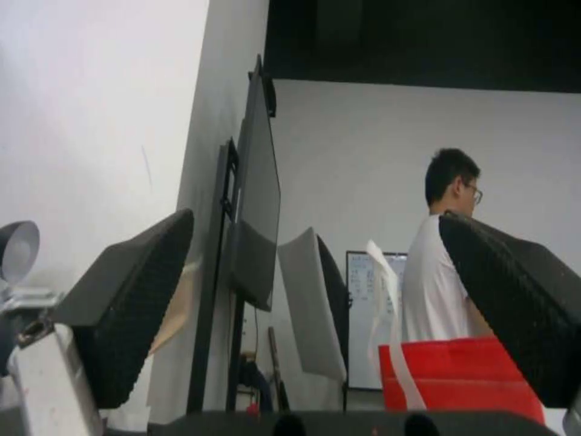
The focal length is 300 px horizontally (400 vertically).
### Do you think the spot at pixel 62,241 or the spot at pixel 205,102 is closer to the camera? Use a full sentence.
Of the spot at pixel 62,241 and the spot at pixel 205,102, the one in front from the camera's view is the spot at pixel 62,241.

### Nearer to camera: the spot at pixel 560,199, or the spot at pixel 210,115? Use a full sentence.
Of the spot at pixel 560,199 and the spot at pixel 210,115, the one in front from the camera's view is the spot at pixel 210,115.

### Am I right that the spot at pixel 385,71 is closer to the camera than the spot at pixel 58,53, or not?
no

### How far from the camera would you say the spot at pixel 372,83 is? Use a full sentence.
The distance between the lens and the spot at pixel 372,83 is 365.9 centimetres.

